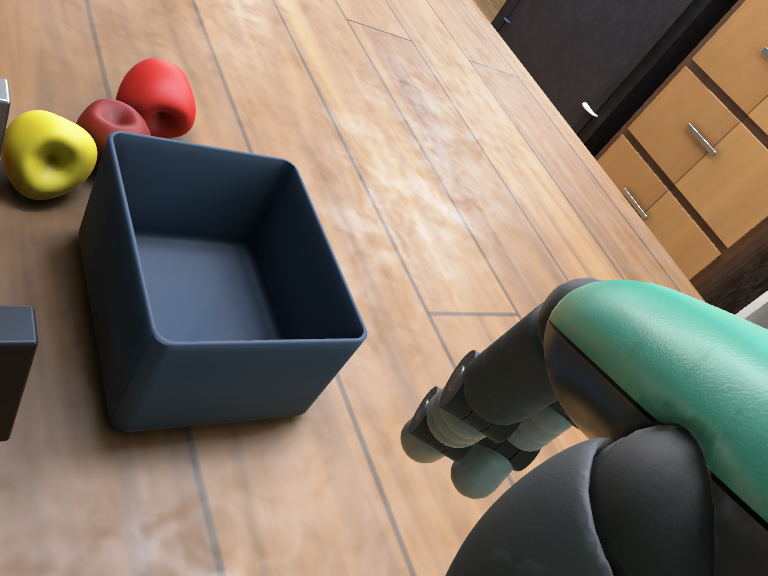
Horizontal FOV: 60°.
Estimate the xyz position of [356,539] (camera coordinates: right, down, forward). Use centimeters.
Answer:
(-1.7, 15.5, 41.0)

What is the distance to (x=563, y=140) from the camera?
105.8 centimetres

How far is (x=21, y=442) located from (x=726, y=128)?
2514mm

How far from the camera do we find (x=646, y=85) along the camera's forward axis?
2687mm

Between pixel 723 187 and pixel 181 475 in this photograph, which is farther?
pixel 723 187

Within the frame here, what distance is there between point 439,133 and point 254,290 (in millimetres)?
432

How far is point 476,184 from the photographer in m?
0.803

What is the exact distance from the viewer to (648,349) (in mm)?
110

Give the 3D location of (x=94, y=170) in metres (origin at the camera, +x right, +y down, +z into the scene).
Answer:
(-0.218, -0.088, 0.499)

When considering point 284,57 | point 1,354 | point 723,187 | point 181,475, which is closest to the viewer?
point 1,354

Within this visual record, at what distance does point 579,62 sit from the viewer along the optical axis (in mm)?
2868

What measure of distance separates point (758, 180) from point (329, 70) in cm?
196.9

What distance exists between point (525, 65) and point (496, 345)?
317.6cm

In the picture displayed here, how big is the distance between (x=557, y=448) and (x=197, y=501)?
0.315m

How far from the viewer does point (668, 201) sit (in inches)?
98.37

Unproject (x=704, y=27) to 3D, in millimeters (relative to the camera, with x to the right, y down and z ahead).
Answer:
(1226, -996, 2534)

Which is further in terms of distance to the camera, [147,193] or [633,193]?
[633,193]

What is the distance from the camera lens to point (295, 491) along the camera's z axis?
410 mm

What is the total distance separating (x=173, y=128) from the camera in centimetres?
54.3

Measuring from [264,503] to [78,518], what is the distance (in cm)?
10.2

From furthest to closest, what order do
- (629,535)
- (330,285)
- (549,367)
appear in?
(330,285) → (549,367) → (629,535)

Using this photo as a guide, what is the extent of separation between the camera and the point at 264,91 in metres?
0.695

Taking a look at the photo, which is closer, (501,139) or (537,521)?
(537,521)
